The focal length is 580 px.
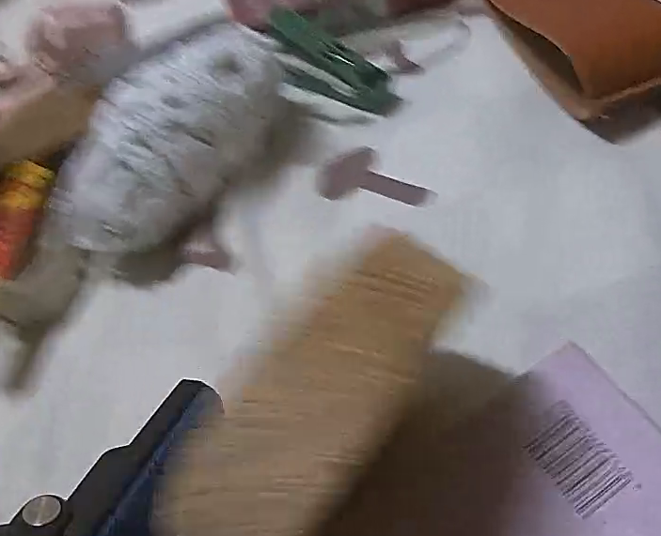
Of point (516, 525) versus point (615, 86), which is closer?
point (516, 525)

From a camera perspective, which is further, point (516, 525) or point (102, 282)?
point (102, 282)

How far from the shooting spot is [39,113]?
7.17 inches

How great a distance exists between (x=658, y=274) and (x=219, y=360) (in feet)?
0.362

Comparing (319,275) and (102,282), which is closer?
(319,275)

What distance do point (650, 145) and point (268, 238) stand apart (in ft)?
0.365

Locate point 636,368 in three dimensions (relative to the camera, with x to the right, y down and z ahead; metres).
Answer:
(0.060, 0.022, 0.105)

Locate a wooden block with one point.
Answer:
(317, 409)

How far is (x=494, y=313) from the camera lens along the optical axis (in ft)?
0.415

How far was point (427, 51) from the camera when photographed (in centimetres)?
19.9

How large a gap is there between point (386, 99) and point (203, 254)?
8.0 cm

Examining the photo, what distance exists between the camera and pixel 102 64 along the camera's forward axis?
26.3cm

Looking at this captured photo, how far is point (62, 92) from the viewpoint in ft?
0.554

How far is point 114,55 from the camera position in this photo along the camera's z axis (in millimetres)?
267

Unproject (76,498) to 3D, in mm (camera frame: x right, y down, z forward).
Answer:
(-42, 36, 82)

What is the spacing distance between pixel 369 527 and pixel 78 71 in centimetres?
24.2

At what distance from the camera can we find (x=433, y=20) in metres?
0.210

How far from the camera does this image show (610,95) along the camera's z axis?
14.7 centimetres
